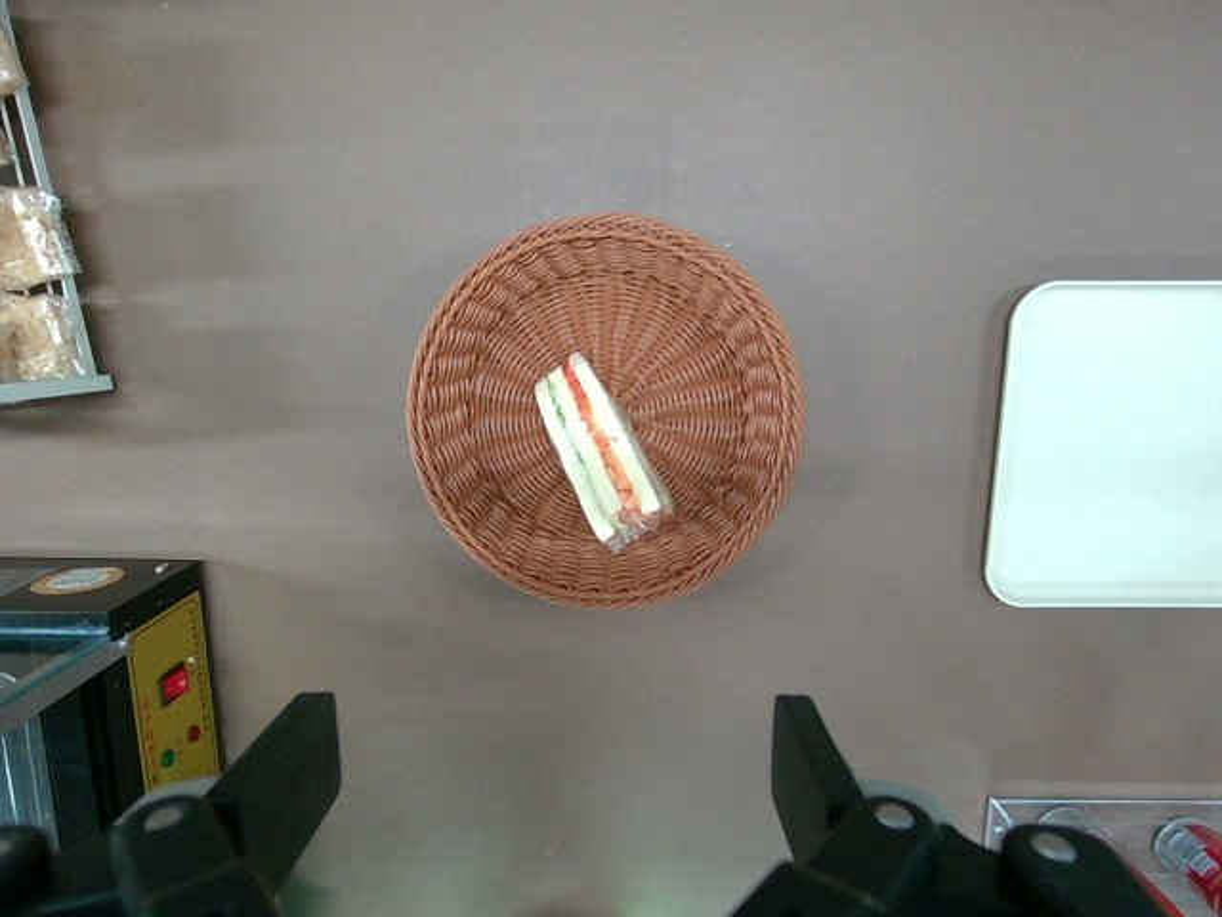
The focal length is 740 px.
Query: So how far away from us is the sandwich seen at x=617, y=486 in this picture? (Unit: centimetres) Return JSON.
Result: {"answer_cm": 49.9}
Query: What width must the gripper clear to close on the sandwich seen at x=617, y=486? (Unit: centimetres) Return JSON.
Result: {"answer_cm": 5.3}
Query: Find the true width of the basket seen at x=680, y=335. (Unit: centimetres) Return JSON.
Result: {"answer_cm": 29.1}
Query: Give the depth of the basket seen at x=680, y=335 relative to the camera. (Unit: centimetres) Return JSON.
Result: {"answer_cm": 57.4}
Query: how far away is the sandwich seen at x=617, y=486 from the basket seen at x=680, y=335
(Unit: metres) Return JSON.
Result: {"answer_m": 0.146}
